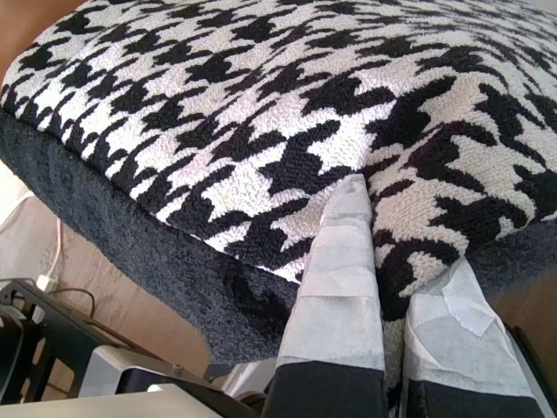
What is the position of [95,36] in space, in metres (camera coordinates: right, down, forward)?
(-0.103, -0.098, 0.300)

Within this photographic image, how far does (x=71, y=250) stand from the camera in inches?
68.90

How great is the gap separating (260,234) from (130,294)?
137.3cm

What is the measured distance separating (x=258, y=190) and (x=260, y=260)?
27mm

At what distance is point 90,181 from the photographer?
24.8cm

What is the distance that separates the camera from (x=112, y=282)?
154.5 centimetres

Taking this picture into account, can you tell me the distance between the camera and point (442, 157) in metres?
0.16

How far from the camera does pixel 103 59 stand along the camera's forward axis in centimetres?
28.0

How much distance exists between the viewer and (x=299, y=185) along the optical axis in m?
0.19

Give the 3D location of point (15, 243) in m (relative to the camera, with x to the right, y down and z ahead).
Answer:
(-1.004, 0.137, 2.033)

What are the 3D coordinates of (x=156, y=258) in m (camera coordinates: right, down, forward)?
(-0.053, 0.022, 0.228)

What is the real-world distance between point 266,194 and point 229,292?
43 millimetres

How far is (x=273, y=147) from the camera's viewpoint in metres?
0.20

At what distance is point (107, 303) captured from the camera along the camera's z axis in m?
1.54

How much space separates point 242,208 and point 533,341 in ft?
2.31

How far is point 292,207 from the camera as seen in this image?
18.4 cm

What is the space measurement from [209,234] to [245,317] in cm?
3.6
